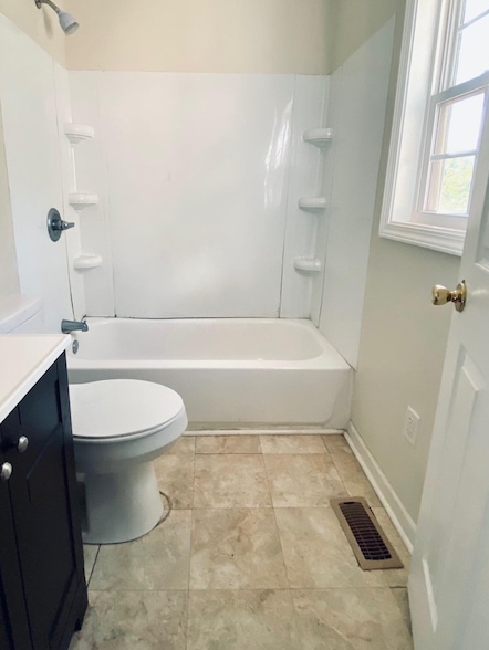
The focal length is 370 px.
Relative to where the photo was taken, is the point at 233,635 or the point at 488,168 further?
the point at 233,635

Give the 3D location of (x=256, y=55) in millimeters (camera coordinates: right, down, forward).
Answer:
(66, -1594, 2038)

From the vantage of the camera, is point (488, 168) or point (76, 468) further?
point (76, 468)

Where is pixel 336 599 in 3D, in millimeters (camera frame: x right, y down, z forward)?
(272, 826, 1269)

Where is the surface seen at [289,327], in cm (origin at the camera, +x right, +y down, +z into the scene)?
(28, 0, 251)

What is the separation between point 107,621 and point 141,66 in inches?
99.2

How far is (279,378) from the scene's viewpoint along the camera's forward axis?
6.31 feet

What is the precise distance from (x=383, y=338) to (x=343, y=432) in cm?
67

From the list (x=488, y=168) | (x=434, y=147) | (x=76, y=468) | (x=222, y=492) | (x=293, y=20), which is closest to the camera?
(x=488, y=168)

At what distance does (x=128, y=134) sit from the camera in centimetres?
210

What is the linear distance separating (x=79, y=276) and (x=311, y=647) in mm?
2057

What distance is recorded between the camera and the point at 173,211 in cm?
228

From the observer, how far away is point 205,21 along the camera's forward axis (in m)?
1.93

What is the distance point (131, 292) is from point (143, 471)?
134 cm

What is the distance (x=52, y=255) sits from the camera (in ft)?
6.04

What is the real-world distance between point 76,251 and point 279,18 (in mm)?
1820

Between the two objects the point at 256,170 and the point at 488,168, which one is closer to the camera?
the point at 488,168

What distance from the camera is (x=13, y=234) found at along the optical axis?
56.5 inches

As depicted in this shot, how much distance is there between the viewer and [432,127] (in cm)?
135

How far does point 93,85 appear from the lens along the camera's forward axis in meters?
1.98

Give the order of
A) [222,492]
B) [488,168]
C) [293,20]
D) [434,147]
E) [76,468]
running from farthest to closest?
[293,20] → [222,492] → [434,147] → [76,468] → [488,168]

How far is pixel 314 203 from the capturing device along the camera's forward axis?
225cm

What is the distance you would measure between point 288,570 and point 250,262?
1653 mm
